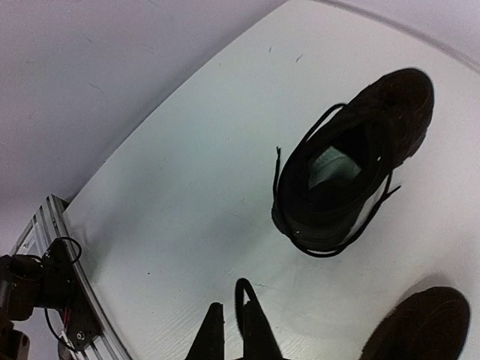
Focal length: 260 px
### In image terms, is the shoe at [339, 165] left of the end effector? Return a boolean.
False

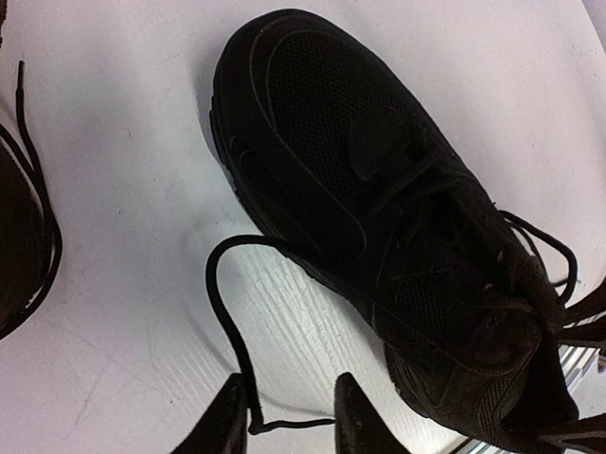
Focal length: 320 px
### In image terms, is the shoe at [352, 183] left of the end effector? Return a boolean.
False

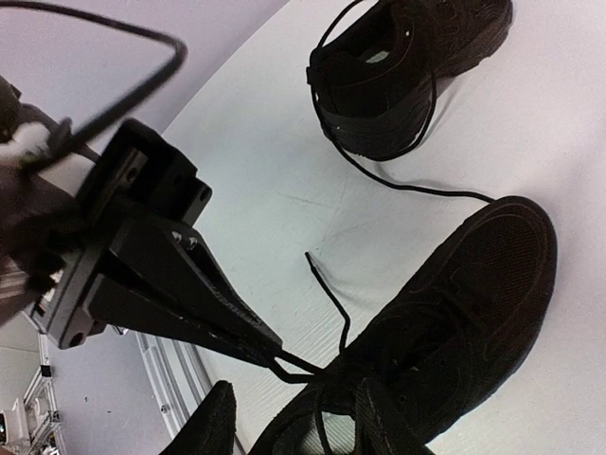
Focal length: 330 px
### In image terms, is the shoe at [459, 327] left of the end effector? Return a boolean.
False

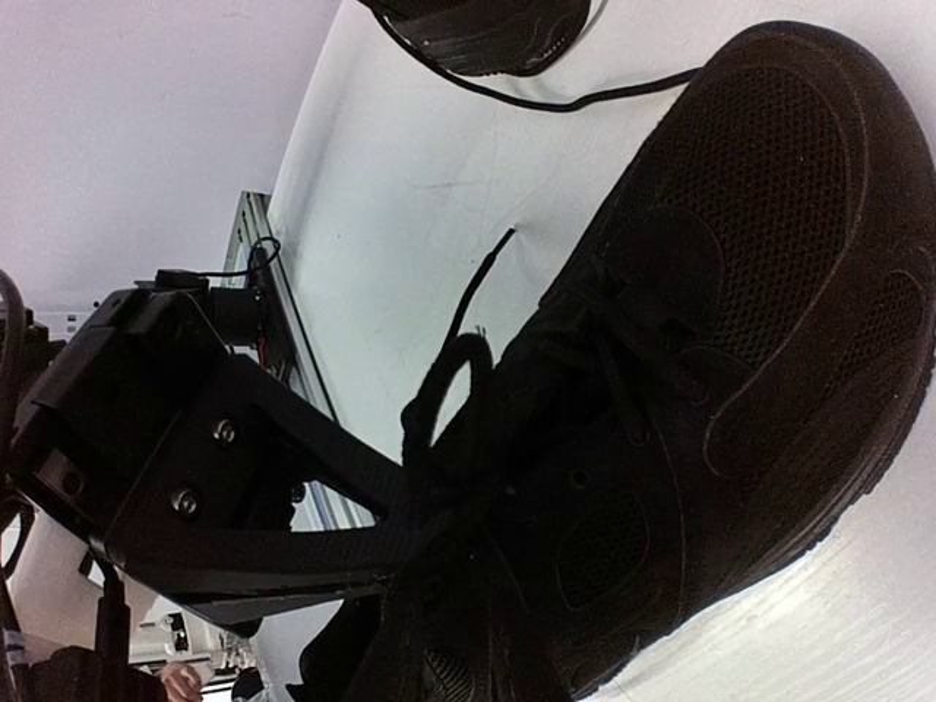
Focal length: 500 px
### In image terms, is the shoe at [712, 379] left of the end effector? Return a boolean.
False

